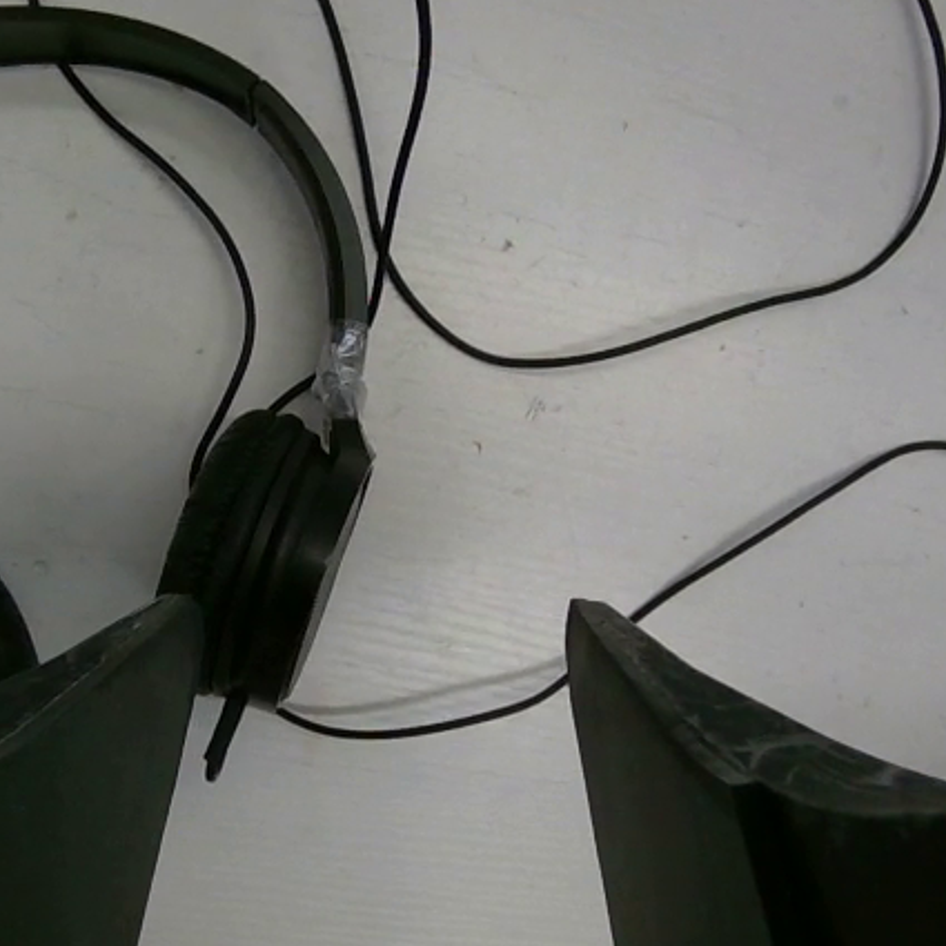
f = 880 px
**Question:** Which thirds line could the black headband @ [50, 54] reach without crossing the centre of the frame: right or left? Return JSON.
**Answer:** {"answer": "left"}

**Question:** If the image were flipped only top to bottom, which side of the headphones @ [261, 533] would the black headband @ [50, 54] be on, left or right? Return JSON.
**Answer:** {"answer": "left"}

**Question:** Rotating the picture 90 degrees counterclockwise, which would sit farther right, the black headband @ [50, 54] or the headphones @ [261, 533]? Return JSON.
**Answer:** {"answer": "the headphones"}

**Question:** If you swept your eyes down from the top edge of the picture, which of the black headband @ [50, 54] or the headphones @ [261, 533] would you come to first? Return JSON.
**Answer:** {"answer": "the black headband"}

